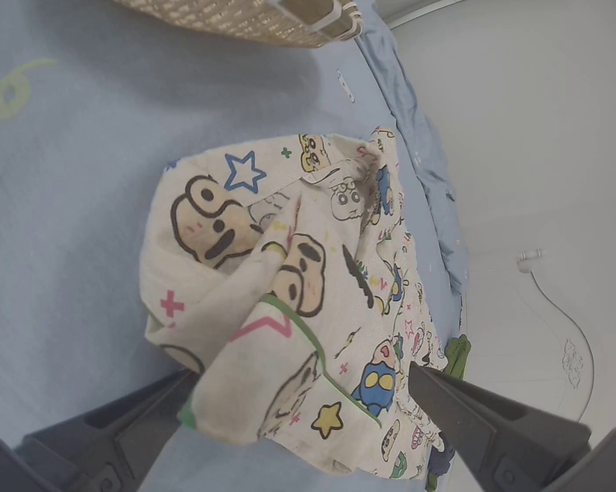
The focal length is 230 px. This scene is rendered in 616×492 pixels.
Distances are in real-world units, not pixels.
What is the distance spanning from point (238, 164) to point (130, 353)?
0.10m

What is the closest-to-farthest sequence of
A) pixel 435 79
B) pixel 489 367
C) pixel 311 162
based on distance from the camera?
pixel 311 162
pixel 489 367
pixel 435 79

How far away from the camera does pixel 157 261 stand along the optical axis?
0.07 m

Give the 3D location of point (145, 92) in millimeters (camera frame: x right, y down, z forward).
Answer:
(-74, -71, 78)

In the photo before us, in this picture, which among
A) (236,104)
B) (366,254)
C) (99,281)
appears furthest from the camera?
(366,254)

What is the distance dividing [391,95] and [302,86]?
18.11 inches

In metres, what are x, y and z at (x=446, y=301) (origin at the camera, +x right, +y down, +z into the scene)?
(0.468, 0.182, 0.682)

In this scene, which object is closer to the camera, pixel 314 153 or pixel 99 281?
pixel 99 281

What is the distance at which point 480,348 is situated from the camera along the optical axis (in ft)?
2.83

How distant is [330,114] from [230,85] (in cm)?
12.5

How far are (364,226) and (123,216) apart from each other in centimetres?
16.9

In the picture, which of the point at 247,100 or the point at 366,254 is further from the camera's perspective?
the point at 366,254

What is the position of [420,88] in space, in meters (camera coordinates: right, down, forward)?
(0.706, -1.000, 1.187)

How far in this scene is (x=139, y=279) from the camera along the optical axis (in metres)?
0.07

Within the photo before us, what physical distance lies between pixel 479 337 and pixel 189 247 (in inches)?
50.95

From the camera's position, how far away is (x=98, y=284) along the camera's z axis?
0.06 m

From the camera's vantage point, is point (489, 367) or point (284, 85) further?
point (489, 367)

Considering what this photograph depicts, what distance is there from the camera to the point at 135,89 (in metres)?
0.07

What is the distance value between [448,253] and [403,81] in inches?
22.29

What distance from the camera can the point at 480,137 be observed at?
3.949 feet

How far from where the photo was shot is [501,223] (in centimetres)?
139.7

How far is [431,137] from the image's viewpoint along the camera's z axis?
624mm

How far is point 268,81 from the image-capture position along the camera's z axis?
14.6cm
